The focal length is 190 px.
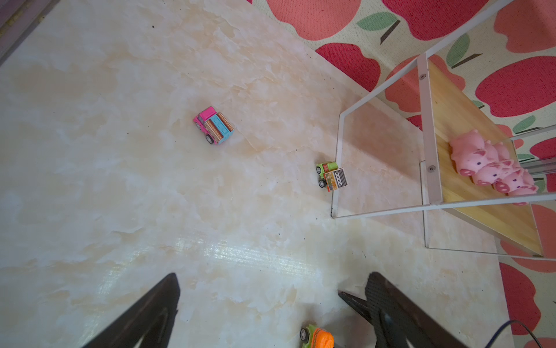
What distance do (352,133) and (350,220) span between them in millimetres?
171

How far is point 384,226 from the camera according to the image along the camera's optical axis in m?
0.39

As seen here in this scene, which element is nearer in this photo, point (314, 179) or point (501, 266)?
point (314, 179)

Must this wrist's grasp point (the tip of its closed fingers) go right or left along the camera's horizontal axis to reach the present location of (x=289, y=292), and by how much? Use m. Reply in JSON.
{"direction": "right", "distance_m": 0.022}

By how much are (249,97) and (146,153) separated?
0.549 ft

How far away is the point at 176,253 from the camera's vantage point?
0.722ft

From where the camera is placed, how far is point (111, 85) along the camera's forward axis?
22.8 cm

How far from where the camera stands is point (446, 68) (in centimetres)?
42.4

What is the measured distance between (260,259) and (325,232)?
0.12 meters

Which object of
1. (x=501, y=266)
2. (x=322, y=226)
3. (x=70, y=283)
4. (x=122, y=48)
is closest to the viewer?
(x=70, y=283)

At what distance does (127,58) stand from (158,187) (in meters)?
0.16

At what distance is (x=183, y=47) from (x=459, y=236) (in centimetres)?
75.5

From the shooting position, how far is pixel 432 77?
26.4cm

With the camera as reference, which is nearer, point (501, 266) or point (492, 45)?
point (492, 45)

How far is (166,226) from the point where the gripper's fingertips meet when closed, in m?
0.18

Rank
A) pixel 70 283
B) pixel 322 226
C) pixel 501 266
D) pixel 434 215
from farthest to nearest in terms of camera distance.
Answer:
1. pixel 501 266
2. pixel 434 215
3. pixel 322 226
4. pixel 70 283

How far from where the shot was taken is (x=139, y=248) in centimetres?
20.6

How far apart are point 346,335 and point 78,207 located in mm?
379

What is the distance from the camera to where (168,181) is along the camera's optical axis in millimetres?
233

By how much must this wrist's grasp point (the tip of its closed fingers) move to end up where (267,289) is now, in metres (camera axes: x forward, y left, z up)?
(0.164, 0.008, -0.097)

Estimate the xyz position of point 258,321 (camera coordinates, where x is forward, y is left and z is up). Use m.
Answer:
(0.244, 0.019, -0.177)

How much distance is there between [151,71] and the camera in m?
0.25

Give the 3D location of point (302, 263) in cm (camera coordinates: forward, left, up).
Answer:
(29.0, -4.3, -13.1)

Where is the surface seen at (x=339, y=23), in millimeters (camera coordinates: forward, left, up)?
(382, -130, 268)

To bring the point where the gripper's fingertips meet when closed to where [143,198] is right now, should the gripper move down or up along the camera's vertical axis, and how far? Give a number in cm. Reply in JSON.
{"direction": "up", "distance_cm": 2.1}

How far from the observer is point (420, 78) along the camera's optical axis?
26.2 centimetres

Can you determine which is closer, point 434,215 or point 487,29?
point 487,29
